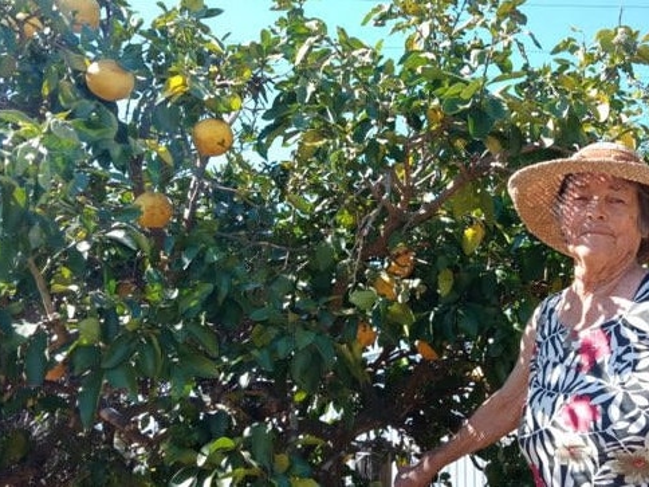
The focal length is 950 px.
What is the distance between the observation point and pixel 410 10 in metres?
2.84

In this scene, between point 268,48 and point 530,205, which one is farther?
point 268,48

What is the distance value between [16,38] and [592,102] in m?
1.43

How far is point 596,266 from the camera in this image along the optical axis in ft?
6.41

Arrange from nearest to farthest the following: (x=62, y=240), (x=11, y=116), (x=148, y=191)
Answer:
(x=11, y=116)
(x=62, y=240)
(x=148, y=191)

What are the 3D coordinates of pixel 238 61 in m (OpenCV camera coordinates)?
(-0.24, -0.50, 2.65)

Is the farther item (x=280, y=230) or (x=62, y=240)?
(x=280, y=230)

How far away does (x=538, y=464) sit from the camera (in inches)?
75.8

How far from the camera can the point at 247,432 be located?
2138mm

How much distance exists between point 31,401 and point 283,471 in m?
0.84

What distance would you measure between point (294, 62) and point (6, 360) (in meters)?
1.10

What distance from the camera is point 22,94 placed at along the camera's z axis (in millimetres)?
2440

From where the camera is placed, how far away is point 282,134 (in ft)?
8.84

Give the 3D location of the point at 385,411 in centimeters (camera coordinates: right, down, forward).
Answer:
(19, 51, 291)

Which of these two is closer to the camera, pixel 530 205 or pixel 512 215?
pixel 530 205

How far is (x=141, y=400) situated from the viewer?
2724 millimetres

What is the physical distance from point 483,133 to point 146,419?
4.15 feet

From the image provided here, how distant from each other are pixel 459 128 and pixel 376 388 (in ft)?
3.12

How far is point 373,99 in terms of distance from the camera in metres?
2.50

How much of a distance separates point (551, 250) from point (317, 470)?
93 cm

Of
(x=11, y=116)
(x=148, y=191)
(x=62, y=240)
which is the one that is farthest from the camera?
(x=148, y=191)

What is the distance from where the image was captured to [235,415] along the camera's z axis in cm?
256

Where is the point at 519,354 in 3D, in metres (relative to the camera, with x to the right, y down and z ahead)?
(0.49, 0.28, 2.39)
